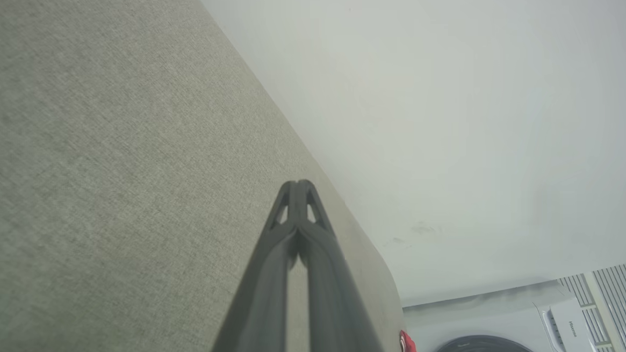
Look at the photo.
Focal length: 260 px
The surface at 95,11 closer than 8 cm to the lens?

no

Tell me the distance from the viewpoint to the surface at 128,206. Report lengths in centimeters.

15.9

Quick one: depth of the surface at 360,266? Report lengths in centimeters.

46.0

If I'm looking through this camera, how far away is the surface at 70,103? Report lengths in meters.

0.148

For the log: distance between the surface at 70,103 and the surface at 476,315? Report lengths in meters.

1.361

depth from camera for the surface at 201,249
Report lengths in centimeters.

19.5

